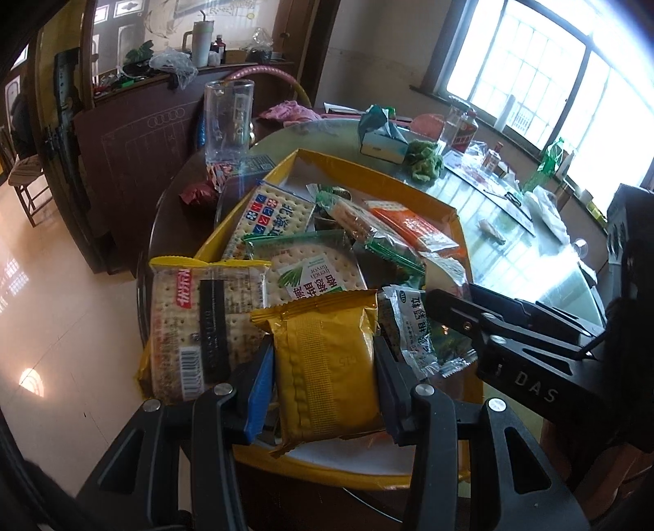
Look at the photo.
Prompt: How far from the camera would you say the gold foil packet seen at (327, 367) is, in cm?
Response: around 10 cm

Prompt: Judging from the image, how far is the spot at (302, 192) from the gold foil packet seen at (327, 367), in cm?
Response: around 24 cm

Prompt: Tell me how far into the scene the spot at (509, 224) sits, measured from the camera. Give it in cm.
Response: around 44 cm

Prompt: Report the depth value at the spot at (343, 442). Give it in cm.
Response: around 14 cm

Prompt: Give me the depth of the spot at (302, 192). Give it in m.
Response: around 0.29 m

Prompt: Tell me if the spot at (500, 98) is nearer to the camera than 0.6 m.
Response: no

